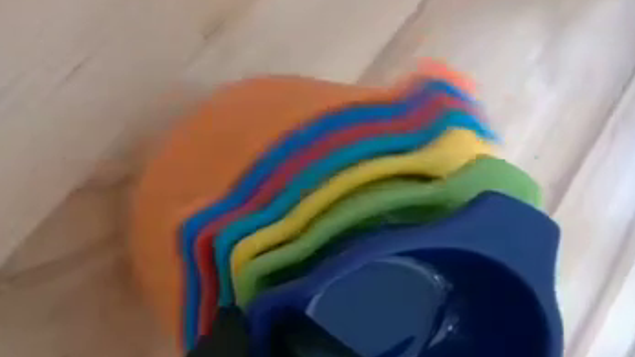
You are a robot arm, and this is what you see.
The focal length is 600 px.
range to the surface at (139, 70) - 16.0 cm.
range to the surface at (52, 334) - 14.4 cm.
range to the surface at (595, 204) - 35.3 cm.
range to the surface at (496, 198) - 11.0 cm.
